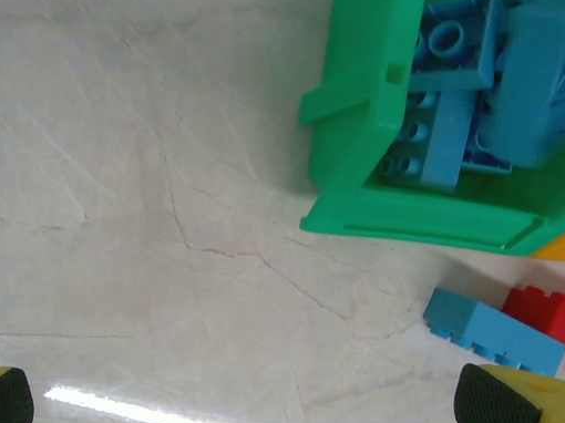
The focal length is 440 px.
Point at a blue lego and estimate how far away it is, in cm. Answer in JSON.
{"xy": [494, 331], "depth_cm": 21.2}
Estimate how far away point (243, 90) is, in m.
0.21
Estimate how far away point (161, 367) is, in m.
0.21
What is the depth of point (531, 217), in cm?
19.6
